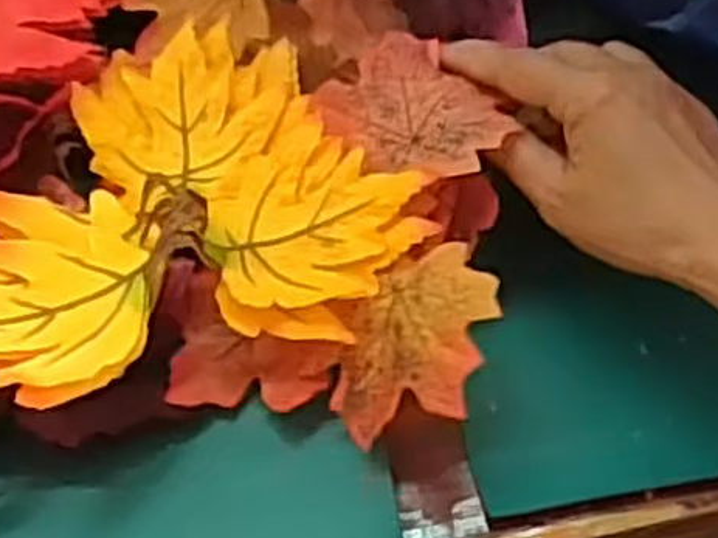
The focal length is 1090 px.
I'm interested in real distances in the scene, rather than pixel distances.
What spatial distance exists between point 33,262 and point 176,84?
4.04 inches

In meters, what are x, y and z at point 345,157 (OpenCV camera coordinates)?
(-0.006, -0.046, 0.447)

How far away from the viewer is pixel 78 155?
47.9cm

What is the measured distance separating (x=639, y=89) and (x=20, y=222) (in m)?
0.258

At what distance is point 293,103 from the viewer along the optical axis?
47.9 cm

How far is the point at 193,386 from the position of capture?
1.440ft

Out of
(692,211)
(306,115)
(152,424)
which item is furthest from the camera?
(306,115)

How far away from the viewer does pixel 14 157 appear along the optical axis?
47.5 cm

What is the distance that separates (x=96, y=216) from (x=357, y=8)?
16.9cm

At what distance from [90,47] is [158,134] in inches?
2.16

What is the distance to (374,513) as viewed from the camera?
41.2cm

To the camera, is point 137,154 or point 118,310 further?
point 137,154

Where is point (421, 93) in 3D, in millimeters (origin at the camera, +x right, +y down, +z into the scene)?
(26, -73, 448)

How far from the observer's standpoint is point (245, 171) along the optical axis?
457 mm

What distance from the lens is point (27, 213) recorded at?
18.06 inches

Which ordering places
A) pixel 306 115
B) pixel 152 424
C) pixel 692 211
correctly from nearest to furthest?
pixel 692 211, pixel 152 424, pixel 306 115

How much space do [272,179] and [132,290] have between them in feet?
0.257

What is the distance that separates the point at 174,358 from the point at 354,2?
0.201 metres

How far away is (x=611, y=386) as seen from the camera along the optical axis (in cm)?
44.7

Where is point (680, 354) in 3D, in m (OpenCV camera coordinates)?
(0.133, 0.035, 0.446)

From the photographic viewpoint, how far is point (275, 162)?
456mm

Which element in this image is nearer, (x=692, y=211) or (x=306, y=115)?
(x=692, y=211)

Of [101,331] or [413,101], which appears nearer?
[101,331]
